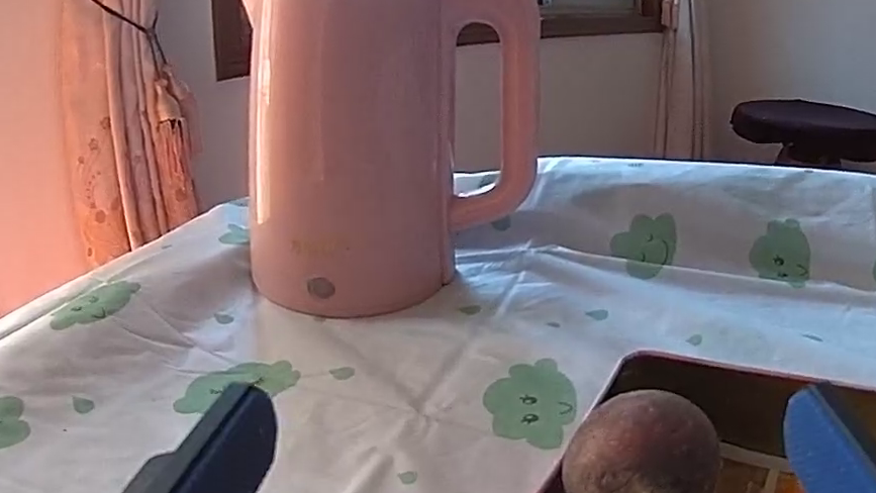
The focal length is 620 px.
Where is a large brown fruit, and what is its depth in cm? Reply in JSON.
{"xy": [644, 458], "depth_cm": 15.8}
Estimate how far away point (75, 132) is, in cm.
72.0
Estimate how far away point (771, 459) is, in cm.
23.4
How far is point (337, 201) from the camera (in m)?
0.349
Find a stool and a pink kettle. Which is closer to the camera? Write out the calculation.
Stool: at (811, 134), depth ≈ 190.0 cm
Pink kettle: at (357, 211), depth ≈ 35.3 cm
Depths: 35.3 < 190.0
Closer to the camera: pink kettle
